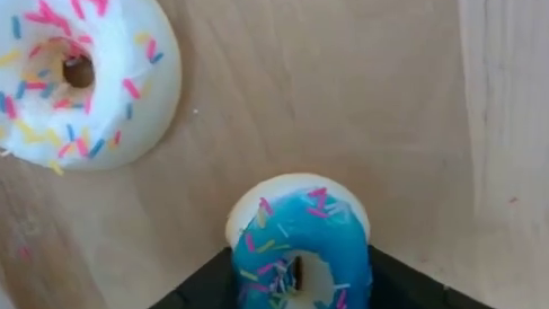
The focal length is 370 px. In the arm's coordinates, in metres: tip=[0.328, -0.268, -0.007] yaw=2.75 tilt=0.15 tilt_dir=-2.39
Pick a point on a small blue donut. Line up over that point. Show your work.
Small blue donut: pixel (299, 279)
Where the gripper would land: (293, 253)
Offset right in the picture: about -0.001 m
Offset up in the picture: about 0.000 m
Picture right, in the arm's axes = (cos(yaw), sin(yaw)) = (cos(2.75), sin(2.75)) = (-0.924, 0.382)
Picture up, in the arm's axes = (-sin(yaw), cos(yaw)) = (-0.382, -0.924)
Move = offset right * picture right + offset up * picture up = -0.001 * (-0.924, 0.382) + 0.000 * (-0.382, -0.924) = (0.001, 0.000) m
Goal = tip + move = (0.328, -0.268) + (0.001, 0.000) = (0.329, -0.268) m
Length of the move = sqrt(0.001^2 + 0.000^2) = 0.001 m
Lined up already (within 0.02 m)? 0.001 < 0.02, so yes
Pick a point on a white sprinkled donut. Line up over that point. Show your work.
White sprinkled donut: pixel (60, 74)
Where the gripper would land: (293, 253)
Offset right in the picture: about -0.059 m
Offset up in the picture: about 0.051 m
Picture right, in the arm's axes = (cos(yaw), sin(yaw)) = (cos(2.75), sin(2.75)) = (-0.924, 0.382)
Picture up, in the arm's axes = (-sin(yaw), cos(yaw)) = (-0.382, -0.924)
Move = offset right * picture right + offset up * picture up = -0.059 * (-0.924, 0.382) + 0.051 * (-0.382, -0.924) = (0.035, -0.070) m
Goal = tip + move = (0.328, -0.268) + (0.035, -0.070) = (0.363, -0.338) m
Length of the move = sqrt(0.035^2 + (-0.070)^2) = 0.078 m
Lined up already (within 0.02 m)? 0.078 >= 0.02, so no
